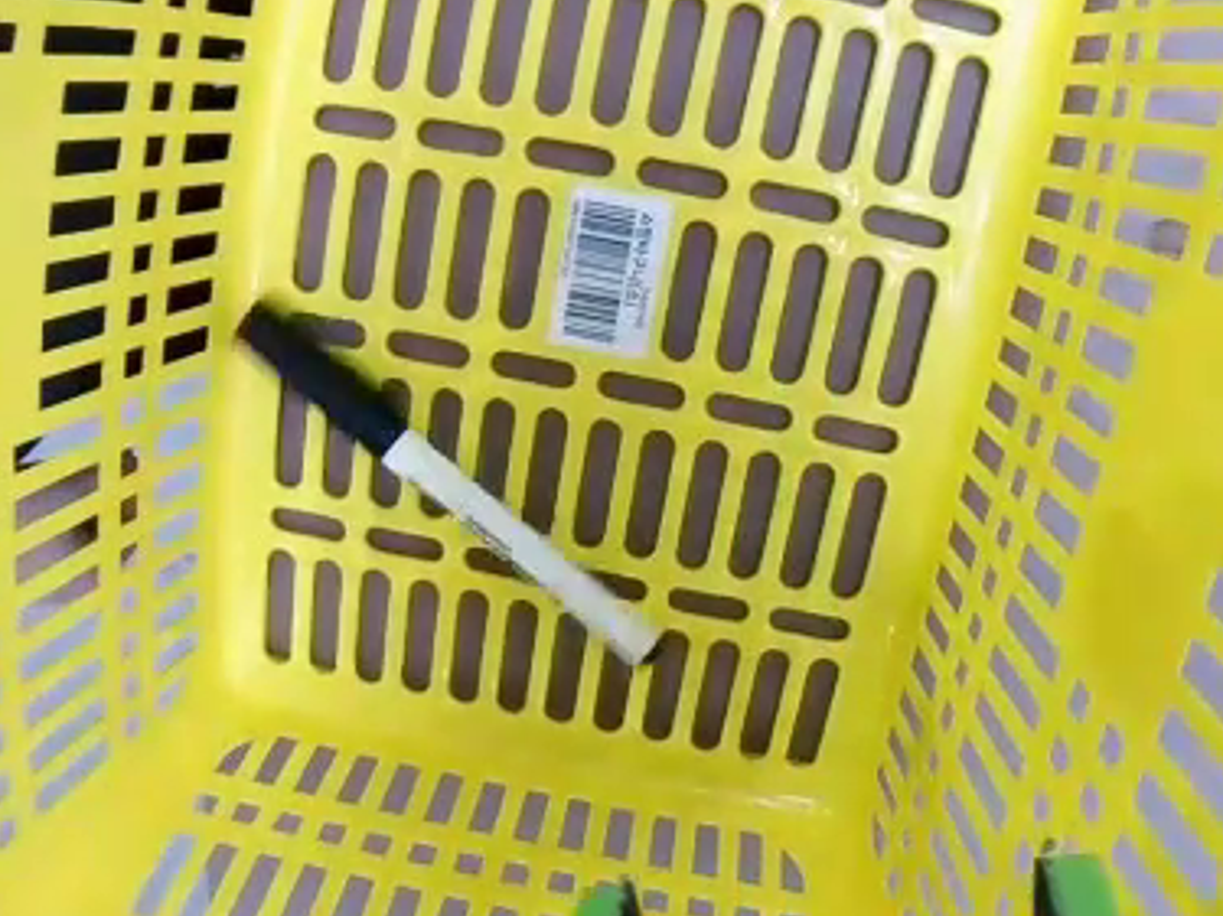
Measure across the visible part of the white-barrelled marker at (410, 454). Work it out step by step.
Physical size ≈ 13.8 cm
Endpoints: (246, 314), (648, 657)
Size in the image = sqrt((648 - 246)^2 + (657 - 314)^2) = 528 px
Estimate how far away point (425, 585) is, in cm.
31.2
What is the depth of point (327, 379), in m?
0.281
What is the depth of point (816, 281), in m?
0.284
